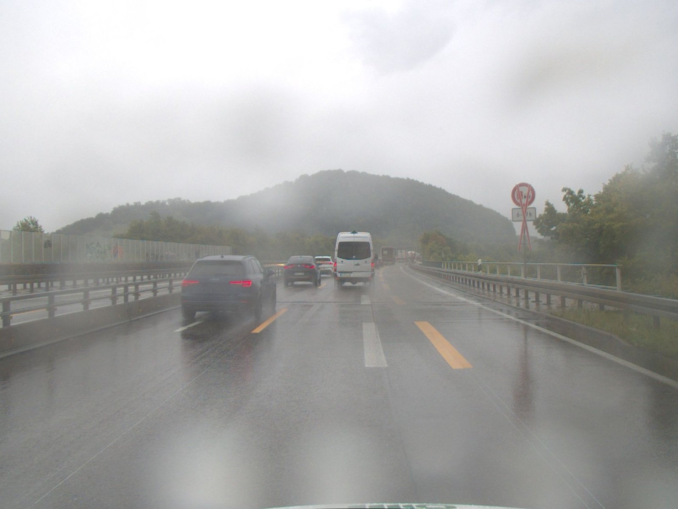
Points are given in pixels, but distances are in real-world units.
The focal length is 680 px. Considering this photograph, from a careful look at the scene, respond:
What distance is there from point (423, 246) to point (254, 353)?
28.7 ft

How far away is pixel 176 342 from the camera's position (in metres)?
14.5

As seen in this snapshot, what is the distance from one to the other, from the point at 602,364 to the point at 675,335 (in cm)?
1031

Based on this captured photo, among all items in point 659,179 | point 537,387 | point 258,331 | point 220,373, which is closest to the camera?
point 258,331

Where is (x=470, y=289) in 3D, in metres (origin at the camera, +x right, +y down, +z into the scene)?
(4.19, 1.07, 21.60)

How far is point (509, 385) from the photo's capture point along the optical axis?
2129 cm

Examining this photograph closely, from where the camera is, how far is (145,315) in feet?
54.3

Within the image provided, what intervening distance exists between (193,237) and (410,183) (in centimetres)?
908

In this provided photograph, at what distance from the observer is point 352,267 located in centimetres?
3204

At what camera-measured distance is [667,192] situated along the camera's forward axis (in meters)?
28.4

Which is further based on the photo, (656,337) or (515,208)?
(515,208)

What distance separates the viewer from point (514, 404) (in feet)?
69.9

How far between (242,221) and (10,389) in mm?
5839

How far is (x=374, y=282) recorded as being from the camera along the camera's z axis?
105ft

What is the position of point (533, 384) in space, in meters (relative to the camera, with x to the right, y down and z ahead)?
(6.12, 3.89, 21.28)

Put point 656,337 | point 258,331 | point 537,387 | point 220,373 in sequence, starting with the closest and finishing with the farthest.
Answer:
point 656,337 → point 258,331 → point 220,373 → point 537,387

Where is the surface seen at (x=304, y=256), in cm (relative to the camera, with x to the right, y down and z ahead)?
(-162, 9, 3193)

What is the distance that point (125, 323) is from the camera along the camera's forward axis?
15.4 m

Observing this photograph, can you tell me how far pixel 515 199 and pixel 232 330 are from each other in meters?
11.4

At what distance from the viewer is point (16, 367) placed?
1042 centimetres

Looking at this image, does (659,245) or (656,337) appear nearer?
(656,337)

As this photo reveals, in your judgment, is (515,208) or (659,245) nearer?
(515,208)

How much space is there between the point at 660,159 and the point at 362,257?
1416 centimetres
